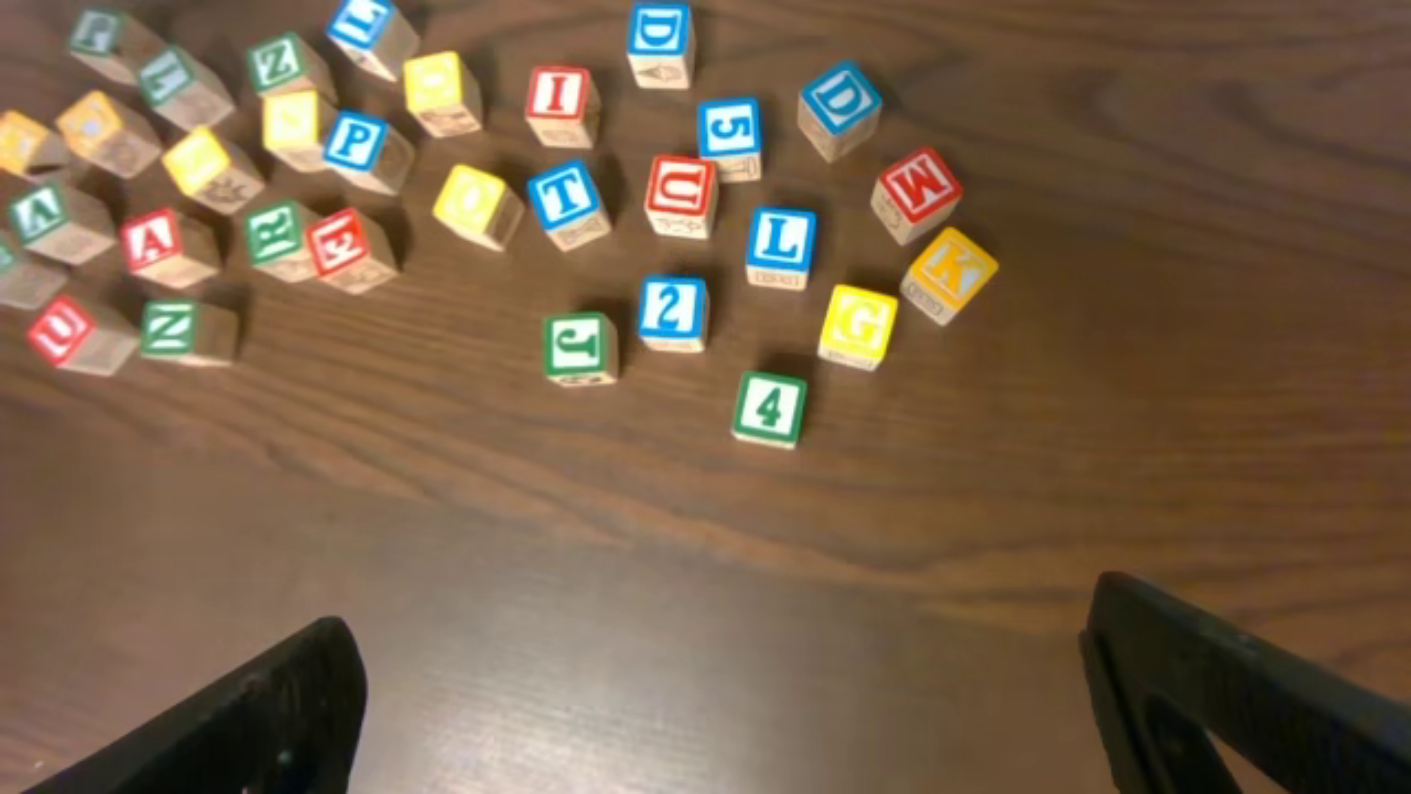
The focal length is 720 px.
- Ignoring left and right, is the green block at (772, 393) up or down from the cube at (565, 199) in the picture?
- Down
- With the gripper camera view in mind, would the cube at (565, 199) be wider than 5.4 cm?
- No
